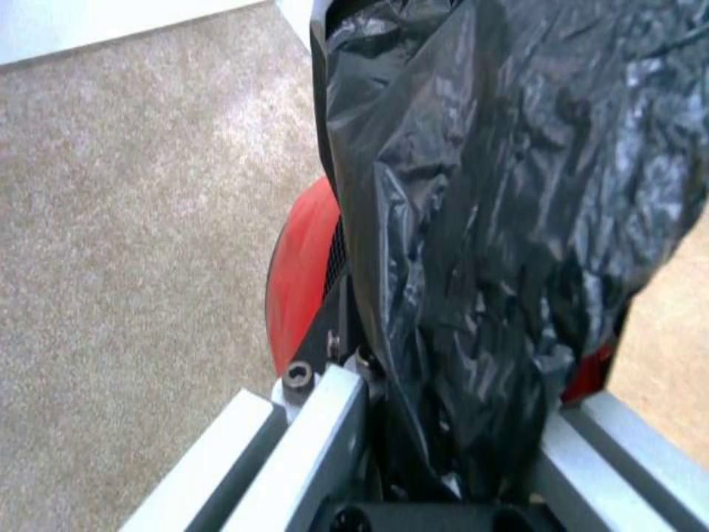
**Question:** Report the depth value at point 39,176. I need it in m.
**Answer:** 0.379 metres

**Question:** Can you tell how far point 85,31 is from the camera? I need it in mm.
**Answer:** 433 millimetres

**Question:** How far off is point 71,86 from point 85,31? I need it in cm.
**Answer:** 5.2 centimetres

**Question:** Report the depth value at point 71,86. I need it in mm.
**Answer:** 436 millimetres

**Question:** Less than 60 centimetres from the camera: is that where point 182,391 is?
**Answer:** yes

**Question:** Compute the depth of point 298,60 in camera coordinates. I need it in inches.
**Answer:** 32.0 inches

